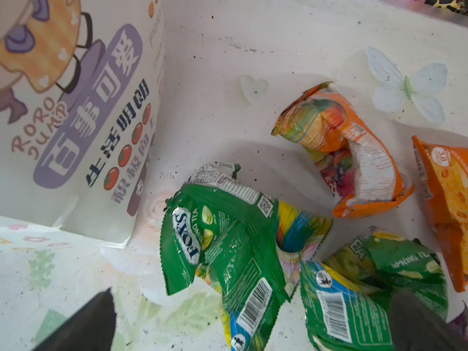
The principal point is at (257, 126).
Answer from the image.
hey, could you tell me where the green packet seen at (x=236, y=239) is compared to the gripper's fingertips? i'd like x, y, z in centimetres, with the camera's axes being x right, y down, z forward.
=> (-1.0, 1.0, 10.2)
